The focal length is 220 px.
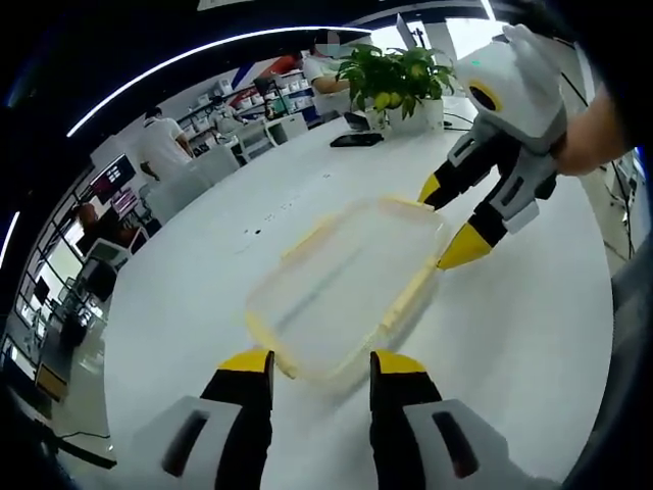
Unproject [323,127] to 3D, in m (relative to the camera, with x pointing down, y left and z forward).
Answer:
(-0.638, -0.009, 0.962)

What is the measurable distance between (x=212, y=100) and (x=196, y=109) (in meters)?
0.73

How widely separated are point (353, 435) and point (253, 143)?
3135 mm

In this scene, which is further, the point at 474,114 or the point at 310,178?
the point at 474,114

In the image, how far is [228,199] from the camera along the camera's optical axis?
0.59 metres

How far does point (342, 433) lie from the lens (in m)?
0.13

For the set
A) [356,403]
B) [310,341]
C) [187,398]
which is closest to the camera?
[187,398]

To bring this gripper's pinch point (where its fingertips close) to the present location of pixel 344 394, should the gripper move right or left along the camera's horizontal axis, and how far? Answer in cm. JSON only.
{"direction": "right", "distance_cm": 2.1}

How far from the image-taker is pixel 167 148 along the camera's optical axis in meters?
1.54

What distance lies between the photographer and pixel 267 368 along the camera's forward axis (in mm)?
87

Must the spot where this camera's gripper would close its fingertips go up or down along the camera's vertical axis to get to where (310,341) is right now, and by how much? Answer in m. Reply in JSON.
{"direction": "down", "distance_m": 0.036}

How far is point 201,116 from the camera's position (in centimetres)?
385.4

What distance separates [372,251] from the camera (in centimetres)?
26.1

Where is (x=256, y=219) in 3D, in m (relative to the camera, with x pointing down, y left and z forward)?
(-0.067, 0.132, 0.419)

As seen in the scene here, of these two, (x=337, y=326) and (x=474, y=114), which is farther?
(x=474, y=114)

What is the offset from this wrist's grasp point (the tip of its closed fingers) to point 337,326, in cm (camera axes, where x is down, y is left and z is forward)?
(2.1, -1.7, 8.0)

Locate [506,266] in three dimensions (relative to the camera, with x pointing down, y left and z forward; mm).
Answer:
(15, -208, 176)

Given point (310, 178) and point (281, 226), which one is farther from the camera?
point (310, 178)

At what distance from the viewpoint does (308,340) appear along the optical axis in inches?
7.88

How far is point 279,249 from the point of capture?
321mm

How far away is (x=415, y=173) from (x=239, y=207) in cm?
41.1

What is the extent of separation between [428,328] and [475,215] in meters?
0.11

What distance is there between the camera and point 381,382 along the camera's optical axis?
0.07m

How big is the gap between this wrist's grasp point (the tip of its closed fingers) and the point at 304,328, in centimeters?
9.3

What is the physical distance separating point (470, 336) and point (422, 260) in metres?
0.10

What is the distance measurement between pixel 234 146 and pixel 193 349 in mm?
2939

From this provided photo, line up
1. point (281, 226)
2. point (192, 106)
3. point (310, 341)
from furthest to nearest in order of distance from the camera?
1. point (192, 106)
2. point (281, 226)
3. point (310, 341)
